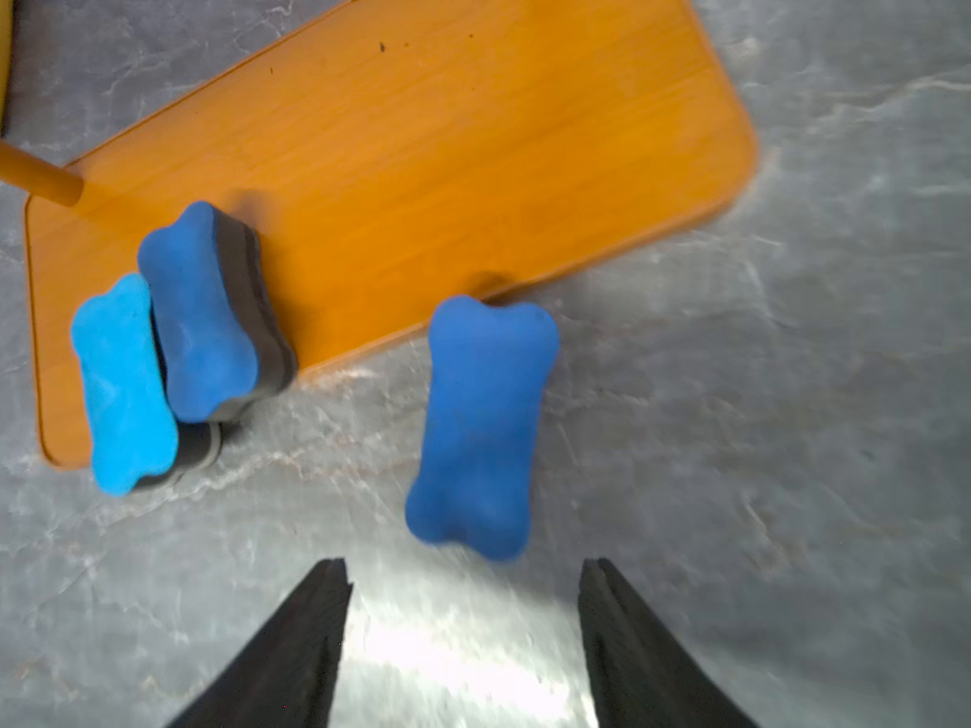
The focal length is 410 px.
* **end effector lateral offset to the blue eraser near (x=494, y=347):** 0.9 centimeters right
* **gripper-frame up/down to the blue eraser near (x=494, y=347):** 3.8 centimeters up
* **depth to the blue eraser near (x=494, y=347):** 11.6 centimeters
